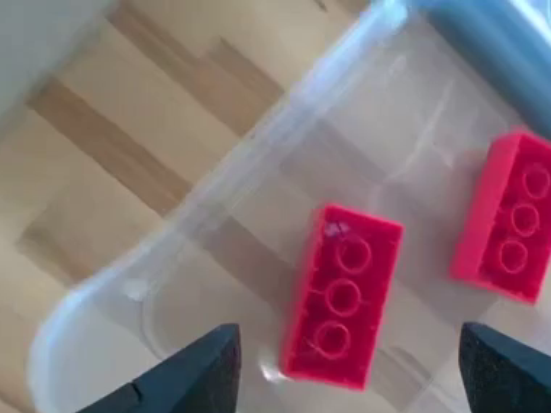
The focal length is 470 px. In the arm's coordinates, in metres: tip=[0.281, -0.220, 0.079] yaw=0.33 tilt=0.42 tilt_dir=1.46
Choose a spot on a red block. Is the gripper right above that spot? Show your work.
Red block: at (328, 348)
Where the gripper would land: (306, 315)
Gap right in the image ≈ 0.007 m
Gap up in the image ≈ -0.012 m
Image right, in the arm's axes = (cos(yaw), sin(yaw)) = (cos(0.33), sin(0.33)) = (0.946, 0.324)
Image up, in the arm's axes = (-sin(yaw), cos(yaw)) = (-0.324, 0.946)
Move = gap right × image right + gap up × image up = 0.007 × (0.946, 0.324) + (-0.012) × (-0.324, 0.946) = (0.011, -0.009) m
New position = tip + move = (0.281, -0.220) + (0.011, -0.009) = (0.292, -0.229) m
Distance to move = √(0.011² + (-0.009)²) = 0.014 m
Lined up (within 0.02 m)? 0.014 < 0.02, so yes
